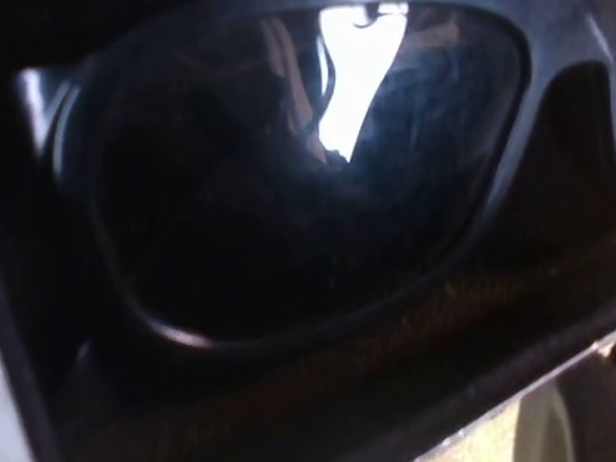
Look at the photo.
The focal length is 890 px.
[INFO] the surface at (529, 439) observed depth: 11.3 cm
[INFO] the surface at (600, 409) observed depth: 9.5 cm
[INFO] the surface at (500, 439) observed depth: 12.1 cm
[INFO] the surface at (570, 458) observed depth: 8.8 cm
[INFO] the surface at (606, 452) observed depth: 8.7 cm
[INFO] measured distance the surface at (600, 409) to the surface at (606, 452): 0.9 cm
